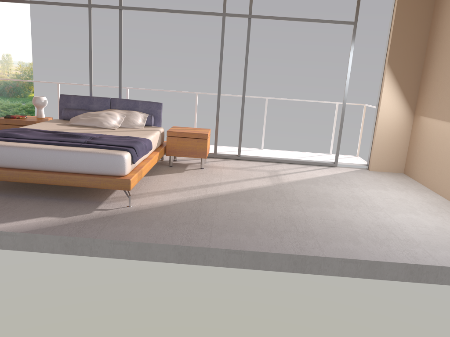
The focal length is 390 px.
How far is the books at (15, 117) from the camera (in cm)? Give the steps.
Endpoints: (3, 116), (27, 117)
Real size ≈ 37.1 cm
Apparent size = sqrt((27 - 3)^2 + (117 - 116)^2) = 24 px
Distance = focal length * real size / apparent size = 390 * 37.1 / 24 = 602.9 cm
